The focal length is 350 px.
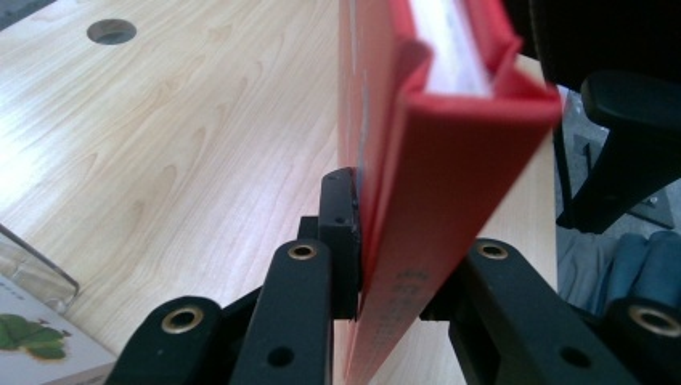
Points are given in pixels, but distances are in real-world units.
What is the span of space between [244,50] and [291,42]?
2.35 inches

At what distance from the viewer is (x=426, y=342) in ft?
0.843

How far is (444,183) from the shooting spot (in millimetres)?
46

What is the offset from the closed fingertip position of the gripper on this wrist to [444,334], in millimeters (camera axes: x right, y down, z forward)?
(68, 105, 151)

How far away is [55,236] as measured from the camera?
25.5 cm

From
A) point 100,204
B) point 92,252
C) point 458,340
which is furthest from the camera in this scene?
point 100,204

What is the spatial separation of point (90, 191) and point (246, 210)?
124 millimetres

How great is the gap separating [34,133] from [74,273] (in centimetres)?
14.6

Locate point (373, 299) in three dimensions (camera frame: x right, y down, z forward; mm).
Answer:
(7, 24, 77)

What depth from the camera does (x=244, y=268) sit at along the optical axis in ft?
0.871

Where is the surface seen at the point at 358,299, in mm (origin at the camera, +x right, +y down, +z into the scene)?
(4, 25, 82)

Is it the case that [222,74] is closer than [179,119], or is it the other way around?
[179,119]

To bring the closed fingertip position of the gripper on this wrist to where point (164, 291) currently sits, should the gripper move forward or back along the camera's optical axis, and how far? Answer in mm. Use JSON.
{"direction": "forward", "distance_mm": 135}

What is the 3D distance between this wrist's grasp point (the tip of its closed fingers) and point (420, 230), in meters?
0.056

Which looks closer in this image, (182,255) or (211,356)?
(211,356)

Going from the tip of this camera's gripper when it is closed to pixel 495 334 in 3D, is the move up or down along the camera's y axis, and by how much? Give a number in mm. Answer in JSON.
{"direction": "down", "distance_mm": 22}

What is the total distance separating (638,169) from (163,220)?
0.458 m

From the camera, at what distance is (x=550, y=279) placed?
0.304 metres

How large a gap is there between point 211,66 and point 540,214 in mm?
379

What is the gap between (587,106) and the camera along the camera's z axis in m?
0.351

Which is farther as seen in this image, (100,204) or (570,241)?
(570,241)

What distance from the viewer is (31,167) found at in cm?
28.3

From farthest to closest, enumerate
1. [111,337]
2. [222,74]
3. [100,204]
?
1. [222,74]
2. [100,204]
3. [111,337]

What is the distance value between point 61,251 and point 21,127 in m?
0.136

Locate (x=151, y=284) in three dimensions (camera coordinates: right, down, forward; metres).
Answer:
(-0.135, 0.066, 0.248)

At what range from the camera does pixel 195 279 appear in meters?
0.255

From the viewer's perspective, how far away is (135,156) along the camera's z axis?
1.001 feet
